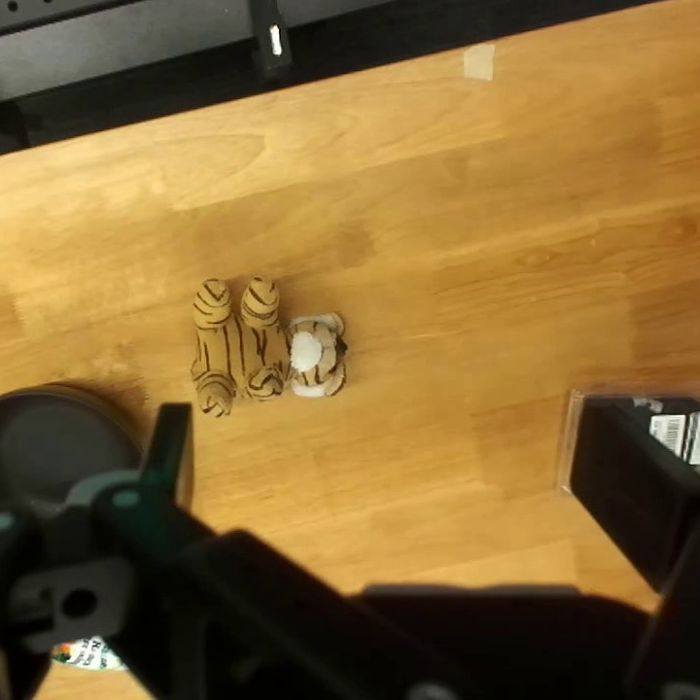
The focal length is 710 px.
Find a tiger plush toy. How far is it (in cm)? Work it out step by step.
Position in the image: (257, 356)
Endpoints: (196, 348), (342, 342)
Span in the image = √((342 − 196)² + (348 − 342)²) = 146 px
Physical span ≈ 11.8 cm
Distance from the camera = focal length × physical span / span in the image = 710 × 11.8 / 146 = 57.4 cm
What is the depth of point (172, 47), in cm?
54.3
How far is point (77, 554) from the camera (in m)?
0.111
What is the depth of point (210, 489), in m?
0.651
